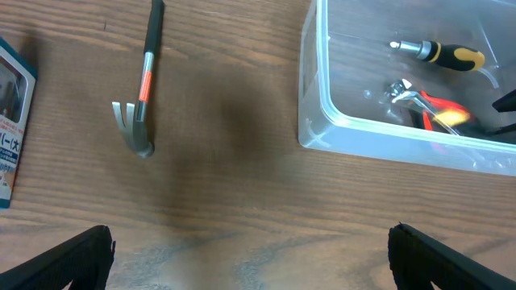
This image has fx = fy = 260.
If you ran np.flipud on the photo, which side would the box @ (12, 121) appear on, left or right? Left
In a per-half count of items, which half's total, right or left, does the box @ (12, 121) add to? Left
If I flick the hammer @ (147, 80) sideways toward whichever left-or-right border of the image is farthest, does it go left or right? Right
